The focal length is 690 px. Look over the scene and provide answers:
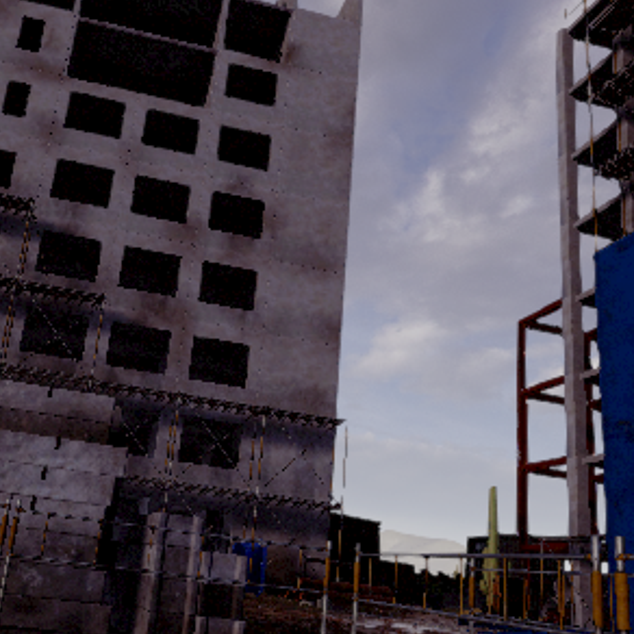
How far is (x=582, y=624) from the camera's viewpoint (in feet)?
103

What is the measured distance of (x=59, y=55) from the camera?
117 ft

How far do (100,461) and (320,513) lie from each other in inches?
1018

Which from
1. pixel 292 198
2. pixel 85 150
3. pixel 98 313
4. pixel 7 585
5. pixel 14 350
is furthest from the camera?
pixel 292 198

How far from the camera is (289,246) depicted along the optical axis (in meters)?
36.8

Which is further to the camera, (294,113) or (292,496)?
(294,113)

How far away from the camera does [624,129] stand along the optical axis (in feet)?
118

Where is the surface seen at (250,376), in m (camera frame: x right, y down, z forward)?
(-3.42, 2.95, 33.79)

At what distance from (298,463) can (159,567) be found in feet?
84.2

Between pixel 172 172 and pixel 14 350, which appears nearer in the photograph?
pixel 14 350

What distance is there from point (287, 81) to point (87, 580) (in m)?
36.2

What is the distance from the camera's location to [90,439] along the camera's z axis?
884cm

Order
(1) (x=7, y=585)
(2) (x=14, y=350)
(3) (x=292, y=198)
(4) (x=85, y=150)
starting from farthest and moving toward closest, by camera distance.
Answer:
1. (3) (x=292, y=198)
2. (4) (x=85, y=150)
3. (2) (x=14, y=350)
4. (1) (x=7, y=585)

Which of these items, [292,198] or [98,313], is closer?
[98,313]

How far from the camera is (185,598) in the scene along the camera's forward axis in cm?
790

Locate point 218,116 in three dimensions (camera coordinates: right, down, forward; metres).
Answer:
(-5.57, -10.74, 37.86)

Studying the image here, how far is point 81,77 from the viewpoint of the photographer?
41064mm

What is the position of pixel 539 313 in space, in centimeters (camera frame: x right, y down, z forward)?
(1123, -3, 3899)

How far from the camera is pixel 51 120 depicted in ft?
113

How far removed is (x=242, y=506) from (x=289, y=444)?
3871 millimetres

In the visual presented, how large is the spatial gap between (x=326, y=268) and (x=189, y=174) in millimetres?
8629

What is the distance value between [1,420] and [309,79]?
3552 centimetres

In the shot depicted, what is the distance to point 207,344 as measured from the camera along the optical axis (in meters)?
36.1
